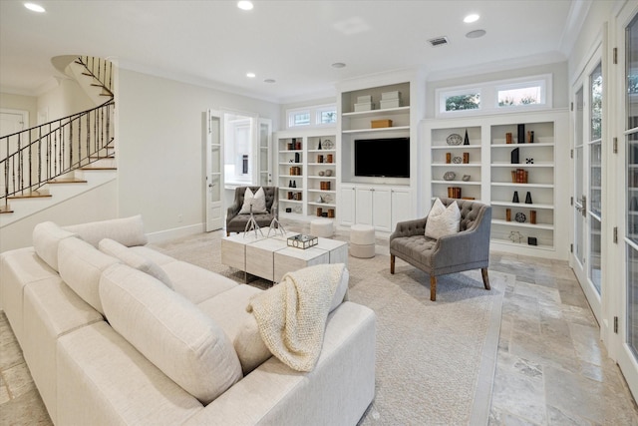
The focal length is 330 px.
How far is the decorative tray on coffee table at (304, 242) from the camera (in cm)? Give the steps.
Endpoints: (286, 239), (318, 243)
Actual size ≈ 31.7 cm
Size in pixels = √((318 − 286)² + (243 − 239)²) = 32 px
Depth = focal length × actual size / size in pixels = 330 × 31.7 / 32 = 326.9 cm
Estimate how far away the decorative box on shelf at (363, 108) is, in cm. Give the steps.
Endpoints: (354, 108), (373, 106)
Actual size ≈ 34.7 cm
Size in pixels = √((373 − 354)² + (108 − 106)²) = 19 px
Depth = focal length × actual size / size in pixels = 330 × 34.7 / 19 = 602.7 cm
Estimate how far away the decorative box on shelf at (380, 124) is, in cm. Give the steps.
Endpoints: (370, 124), (392, 123)
Actual size ≈ 37.9 cm
Size in pixels = √((392 − 370)² + (124 − 123)²) = 22 px
Depth = focal length × actual size / size in pixels = 330 × 37.9 / 22 = 568.5 cm
